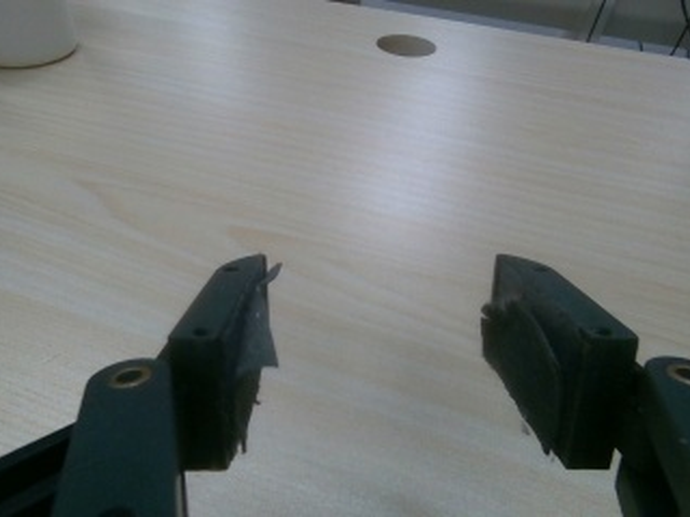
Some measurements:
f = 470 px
(1) How much further from the camera does the spot at pixel <499, 227> appear to be than the spot at pixel <533, 294>? Use a full sentence.
Solution: The depth of the spot at pixel <499, 227> minus the depth of the spot at pixel <533, 294> comes out to 5.5 inches.
(2) how far away is the spot at pixel <233, 218> from the camera in this shot
Use a full sentence.
Solution: The spot at pixel <233, 218> lies at roughly 8.6 inches from the camera.
(3) the depth at the spot at pixel <300, 289>? Use a full sentence.
Solution: The distance from the camera to the spot at pixel <300, 289> is 7.5 inches.
(4) How far is the spot at pixel <287, 134> from where the picture was taken? Tell me briefly.
Solution: The spot at pixel <287, 134> sits 10.8 inches from the camera.
(5) Depth of the spot at pixel <594, 393> from the viewer? Use a full sentence.
Solution: The spot at pixel <594, 393> appears at a camera distance of 2.8 inches.
